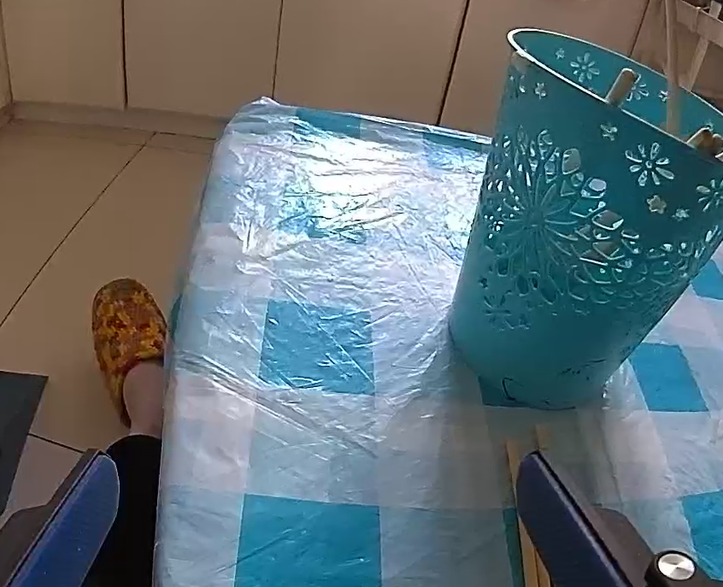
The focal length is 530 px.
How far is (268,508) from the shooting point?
192mm

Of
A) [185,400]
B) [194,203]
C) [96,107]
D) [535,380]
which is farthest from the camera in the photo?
[96,107]

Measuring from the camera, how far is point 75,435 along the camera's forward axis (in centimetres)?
61.9

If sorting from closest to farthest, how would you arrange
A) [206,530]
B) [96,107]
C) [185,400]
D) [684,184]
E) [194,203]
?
[684,184]
[206,530]
[185,400]
[194,203]
[96,107]

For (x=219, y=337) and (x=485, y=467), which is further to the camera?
(x=219, y=337)

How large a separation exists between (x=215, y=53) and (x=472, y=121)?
0.58 meters

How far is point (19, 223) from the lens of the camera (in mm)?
900

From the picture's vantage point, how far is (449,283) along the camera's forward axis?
1.035ft

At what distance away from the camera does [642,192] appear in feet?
0.54

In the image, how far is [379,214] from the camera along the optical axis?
350mm

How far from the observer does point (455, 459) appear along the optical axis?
22.7 cm

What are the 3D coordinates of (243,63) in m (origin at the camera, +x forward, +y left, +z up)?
(1.057, 0.249, 0.507)

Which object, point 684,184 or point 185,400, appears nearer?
point 684,184

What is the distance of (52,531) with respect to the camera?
0.08m

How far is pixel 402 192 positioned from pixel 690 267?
22.3 centimetres

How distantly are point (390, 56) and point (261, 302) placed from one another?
0.90m

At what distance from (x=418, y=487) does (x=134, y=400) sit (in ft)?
1.58

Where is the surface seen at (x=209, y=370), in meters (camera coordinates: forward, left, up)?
(0.234, 0.070, -0.035)

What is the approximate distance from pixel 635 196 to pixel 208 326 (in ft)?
0.66

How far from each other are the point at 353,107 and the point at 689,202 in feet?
3.39

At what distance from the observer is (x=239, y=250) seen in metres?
0.30

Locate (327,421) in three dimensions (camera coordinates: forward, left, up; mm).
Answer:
(229, 15, -57)

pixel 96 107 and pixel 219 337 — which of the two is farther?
pixel 96 107
